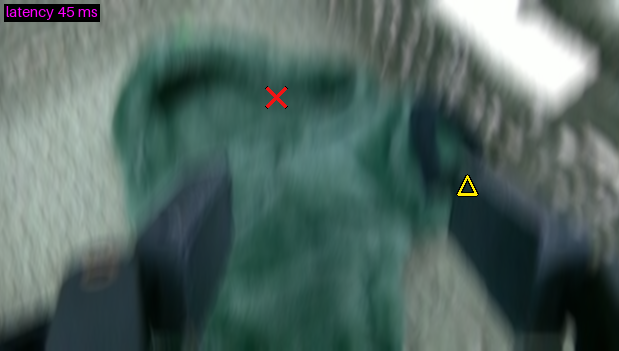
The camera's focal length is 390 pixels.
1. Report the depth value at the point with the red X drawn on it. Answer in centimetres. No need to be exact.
~22 centimeters
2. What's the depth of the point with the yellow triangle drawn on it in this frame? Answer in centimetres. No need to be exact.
~10 centimeters
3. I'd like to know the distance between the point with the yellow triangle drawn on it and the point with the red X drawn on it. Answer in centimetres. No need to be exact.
~14 centimeters
